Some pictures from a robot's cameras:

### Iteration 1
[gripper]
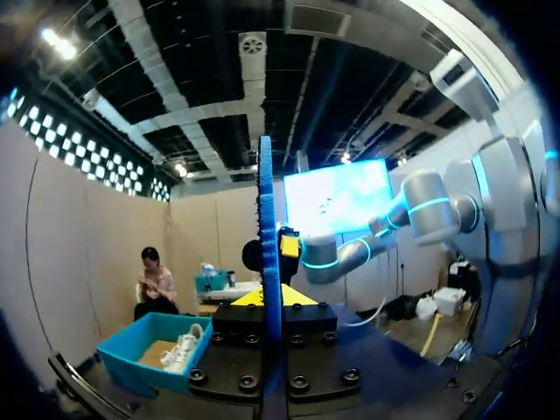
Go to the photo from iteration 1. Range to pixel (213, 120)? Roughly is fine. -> In camera coordinates, pixel (213, 120) has a depth of 462 centimetres.
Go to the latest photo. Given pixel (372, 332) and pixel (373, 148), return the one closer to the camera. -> Comparing how far pixel (372, 332) and pixel (373, 148) are from the camera, the nearer is pixel (372, 332).

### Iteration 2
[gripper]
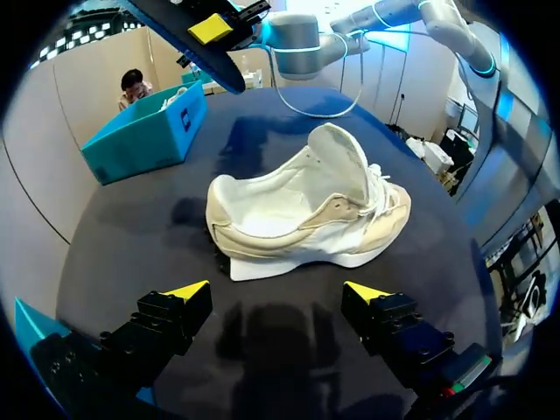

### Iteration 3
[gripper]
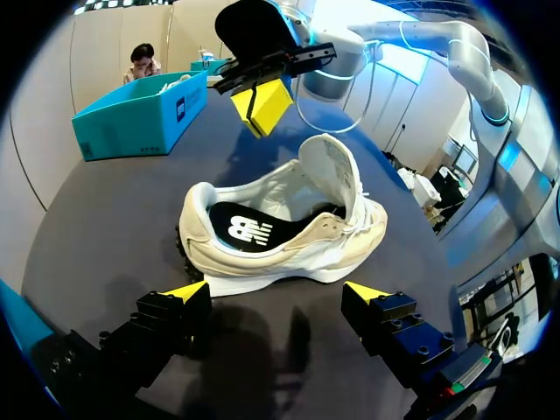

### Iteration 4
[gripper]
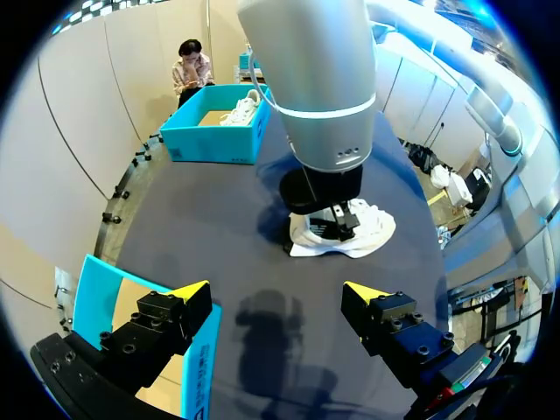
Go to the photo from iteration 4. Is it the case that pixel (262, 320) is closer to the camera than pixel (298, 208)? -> no
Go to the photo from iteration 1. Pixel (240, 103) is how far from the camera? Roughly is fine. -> The camera is separated from pixel (240, 103) by 423 centimetres.
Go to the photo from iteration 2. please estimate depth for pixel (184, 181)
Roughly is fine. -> Pixel (184, 181) appears at a camera distance of 34 centimetres.
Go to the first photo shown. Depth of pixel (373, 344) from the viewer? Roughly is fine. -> Pixel (373, 344) lies at roughly 48 centimetres from the camera.
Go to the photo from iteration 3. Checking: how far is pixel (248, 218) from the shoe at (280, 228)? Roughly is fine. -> A straight line from pixel (248, 218) to the shoe at (280, 228) would be 4 centimetres long.
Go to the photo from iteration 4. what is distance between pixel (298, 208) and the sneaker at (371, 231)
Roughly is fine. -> The real-world distance between pixel (298, 208) and the sneaker at (371, 231) is approximately 22 centimetres.
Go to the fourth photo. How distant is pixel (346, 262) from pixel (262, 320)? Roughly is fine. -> The real-world distance between pixel (262, 320) and pixel (346, 262) is approximately 23 centimetres.
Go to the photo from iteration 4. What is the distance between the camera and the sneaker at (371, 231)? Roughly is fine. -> The image puts the sneaker at (371, 231) at a depth of 37 centimetres.
